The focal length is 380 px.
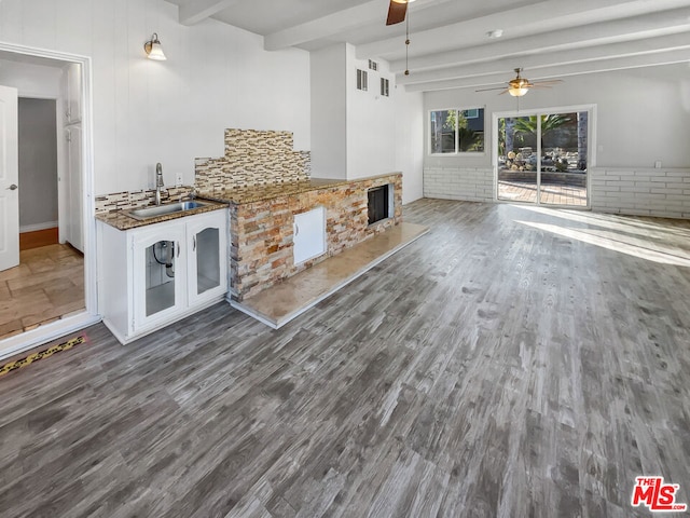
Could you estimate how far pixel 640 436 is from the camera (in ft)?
6.36

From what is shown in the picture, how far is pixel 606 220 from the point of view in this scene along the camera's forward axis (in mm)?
7410

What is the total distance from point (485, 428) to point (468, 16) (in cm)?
449

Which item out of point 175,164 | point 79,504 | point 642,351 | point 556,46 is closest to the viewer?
point 79,504

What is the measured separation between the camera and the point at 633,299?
367cm

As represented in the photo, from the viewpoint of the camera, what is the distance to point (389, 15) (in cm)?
277

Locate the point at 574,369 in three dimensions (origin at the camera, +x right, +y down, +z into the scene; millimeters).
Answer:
(1540, 743, 2539)

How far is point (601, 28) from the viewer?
15.5ft

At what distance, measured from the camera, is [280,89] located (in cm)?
504

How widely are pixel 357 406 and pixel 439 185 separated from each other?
883cm

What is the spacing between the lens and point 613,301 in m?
3.63

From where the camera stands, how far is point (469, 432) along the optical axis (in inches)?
78.5

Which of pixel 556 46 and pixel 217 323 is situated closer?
pixel 217 323

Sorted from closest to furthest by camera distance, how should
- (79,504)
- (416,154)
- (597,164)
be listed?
(79,504) < (597,164) < (416,154)

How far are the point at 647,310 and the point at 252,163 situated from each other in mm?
4406

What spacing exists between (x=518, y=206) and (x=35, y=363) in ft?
30.2

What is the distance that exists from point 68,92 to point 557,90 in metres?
8.98

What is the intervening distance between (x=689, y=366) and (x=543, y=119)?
298 inches

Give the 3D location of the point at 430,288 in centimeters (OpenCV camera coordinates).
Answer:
(91, 32, 403)

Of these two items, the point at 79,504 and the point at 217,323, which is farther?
the point at 217,323

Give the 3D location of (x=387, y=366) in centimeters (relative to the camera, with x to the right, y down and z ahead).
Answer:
(30, 74, 262)

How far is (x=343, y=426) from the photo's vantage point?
2.05m

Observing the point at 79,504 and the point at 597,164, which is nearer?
the point at 79,504
